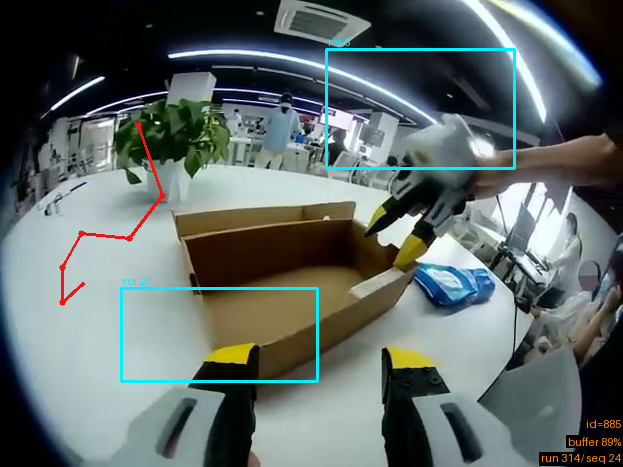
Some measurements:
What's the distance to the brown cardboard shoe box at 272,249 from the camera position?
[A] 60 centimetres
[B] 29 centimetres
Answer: [B]
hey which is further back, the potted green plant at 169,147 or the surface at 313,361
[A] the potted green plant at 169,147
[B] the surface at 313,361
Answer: [A]
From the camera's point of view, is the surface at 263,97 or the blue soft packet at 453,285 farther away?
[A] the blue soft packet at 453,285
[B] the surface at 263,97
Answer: [B]
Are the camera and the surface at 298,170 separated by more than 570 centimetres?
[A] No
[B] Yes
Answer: [A]
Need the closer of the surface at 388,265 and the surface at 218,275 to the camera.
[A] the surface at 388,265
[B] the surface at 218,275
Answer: [B]
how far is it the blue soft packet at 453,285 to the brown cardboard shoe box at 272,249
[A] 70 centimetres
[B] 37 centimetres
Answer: [B]
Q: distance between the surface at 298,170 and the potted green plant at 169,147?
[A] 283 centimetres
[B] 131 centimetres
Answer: [A]
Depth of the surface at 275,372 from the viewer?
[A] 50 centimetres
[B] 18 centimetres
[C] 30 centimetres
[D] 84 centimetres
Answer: [B]
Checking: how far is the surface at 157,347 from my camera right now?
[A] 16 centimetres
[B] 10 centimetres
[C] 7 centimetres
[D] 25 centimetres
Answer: [A]
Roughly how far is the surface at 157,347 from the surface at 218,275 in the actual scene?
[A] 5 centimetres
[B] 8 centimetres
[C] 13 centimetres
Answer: [C]
